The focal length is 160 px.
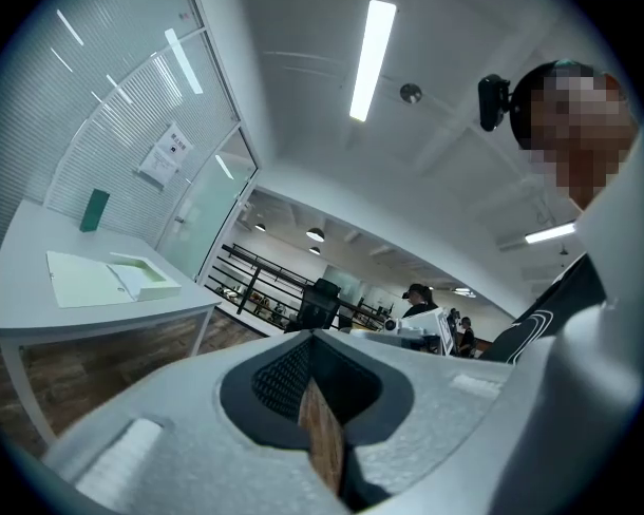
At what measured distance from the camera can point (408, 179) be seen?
2497mm

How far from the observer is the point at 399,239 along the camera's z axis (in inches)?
93.66

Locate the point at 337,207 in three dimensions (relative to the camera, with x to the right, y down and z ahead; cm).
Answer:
(23.5, -76.0, 234.2)

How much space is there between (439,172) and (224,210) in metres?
3.46

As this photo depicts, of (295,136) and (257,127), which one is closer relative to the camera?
(257,127)

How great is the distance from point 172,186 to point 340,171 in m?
2.29

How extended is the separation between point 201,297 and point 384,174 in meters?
2.96

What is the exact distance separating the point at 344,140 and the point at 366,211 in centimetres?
124.0

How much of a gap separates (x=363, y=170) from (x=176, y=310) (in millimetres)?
2890

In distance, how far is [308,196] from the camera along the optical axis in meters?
2.32

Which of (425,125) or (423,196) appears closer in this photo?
(425,125)

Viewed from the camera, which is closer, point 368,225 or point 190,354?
point 190,354

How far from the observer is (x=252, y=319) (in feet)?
7.21

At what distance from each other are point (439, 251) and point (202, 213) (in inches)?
142.48

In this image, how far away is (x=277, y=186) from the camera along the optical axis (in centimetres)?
228.0

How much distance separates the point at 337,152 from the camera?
243.2 cm

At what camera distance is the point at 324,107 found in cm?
173.7

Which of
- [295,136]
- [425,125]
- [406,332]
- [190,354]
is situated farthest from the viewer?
[295,136]

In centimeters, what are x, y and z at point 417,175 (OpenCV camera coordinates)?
(177.1, -148.9, 250.2)

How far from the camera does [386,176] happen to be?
2470mm

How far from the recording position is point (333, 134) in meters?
2.18

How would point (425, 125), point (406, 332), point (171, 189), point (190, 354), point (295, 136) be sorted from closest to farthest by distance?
1. point (406, 332)
2. point (190, 354)
3. point (171, 189)
4. point (425, 125)
5. point (295, 136)

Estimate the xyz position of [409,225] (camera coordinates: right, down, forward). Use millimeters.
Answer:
(1432, -521, 2421)
